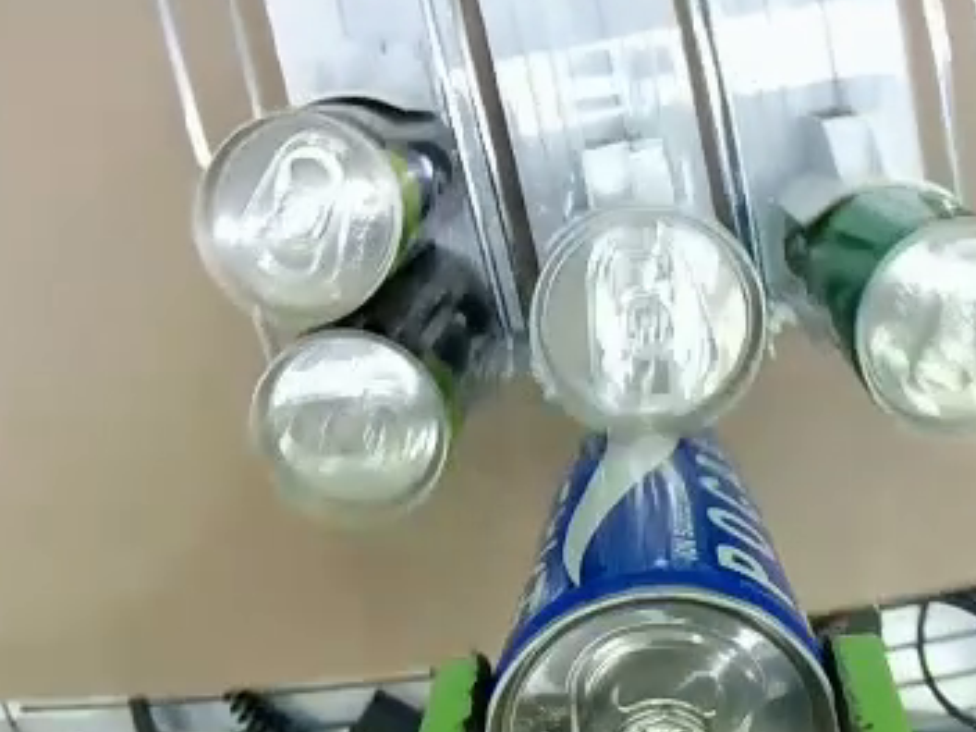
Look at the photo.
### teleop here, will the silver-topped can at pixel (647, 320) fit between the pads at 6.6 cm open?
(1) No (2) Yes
2

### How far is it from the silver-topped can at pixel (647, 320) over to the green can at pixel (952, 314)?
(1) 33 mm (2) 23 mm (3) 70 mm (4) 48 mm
3

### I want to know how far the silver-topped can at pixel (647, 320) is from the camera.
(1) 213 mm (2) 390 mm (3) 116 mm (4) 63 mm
1

